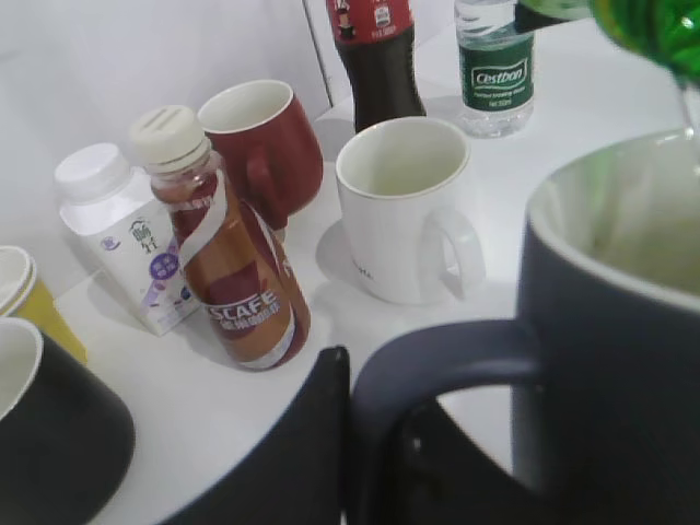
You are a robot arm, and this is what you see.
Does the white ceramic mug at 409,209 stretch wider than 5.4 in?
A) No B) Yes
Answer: A
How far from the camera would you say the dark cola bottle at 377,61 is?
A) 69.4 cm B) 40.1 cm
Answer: B
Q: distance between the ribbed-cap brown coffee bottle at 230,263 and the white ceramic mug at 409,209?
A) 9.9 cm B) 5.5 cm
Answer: A
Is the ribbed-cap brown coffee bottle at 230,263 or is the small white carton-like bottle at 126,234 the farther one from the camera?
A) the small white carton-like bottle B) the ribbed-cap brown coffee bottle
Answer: A
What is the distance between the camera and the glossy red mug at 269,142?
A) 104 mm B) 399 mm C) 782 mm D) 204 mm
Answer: B
